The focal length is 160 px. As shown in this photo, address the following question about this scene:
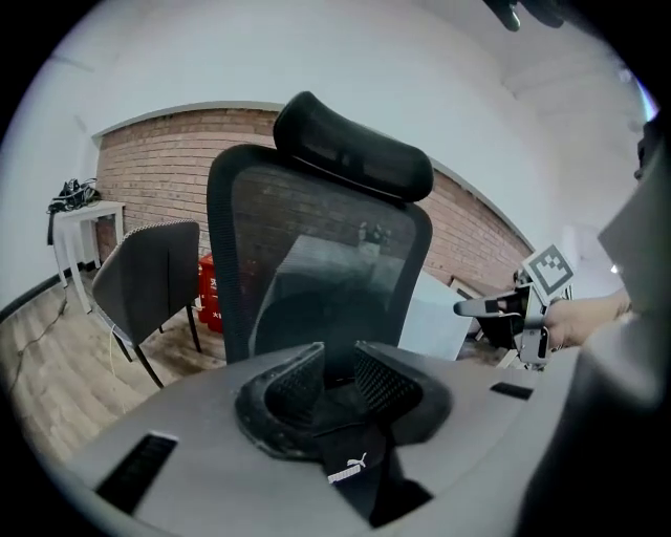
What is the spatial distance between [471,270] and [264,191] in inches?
65.01

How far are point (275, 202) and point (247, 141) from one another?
0.834 meters

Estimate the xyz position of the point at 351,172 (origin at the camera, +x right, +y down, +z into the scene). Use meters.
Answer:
(0.032, -0.183, 0.279)

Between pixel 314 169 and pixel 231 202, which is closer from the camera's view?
pixel 231 202

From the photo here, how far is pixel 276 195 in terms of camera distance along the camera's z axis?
24.6 centimetres

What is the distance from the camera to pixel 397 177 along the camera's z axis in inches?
11.77

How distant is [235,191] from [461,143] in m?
1.272

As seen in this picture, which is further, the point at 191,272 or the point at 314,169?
the point at 191,272

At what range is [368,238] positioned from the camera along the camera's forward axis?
328 mm

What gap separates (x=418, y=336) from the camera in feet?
1.689

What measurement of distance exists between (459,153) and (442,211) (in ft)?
1.336

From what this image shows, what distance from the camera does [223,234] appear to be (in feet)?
0.692

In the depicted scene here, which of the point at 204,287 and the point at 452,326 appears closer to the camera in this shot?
the point at 452,326

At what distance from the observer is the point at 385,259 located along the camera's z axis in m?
0.348

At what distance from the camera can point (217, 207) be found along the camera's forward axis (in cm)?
19.8

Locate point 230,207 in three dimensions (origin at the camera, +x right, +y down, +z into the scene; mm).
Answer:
(-163, -93, 211)

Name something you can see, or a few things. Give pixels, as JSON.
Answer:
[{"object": "black logo strap", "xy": [351, 466]}]

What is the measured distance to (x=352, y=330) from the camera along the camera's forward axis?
1.186 feet
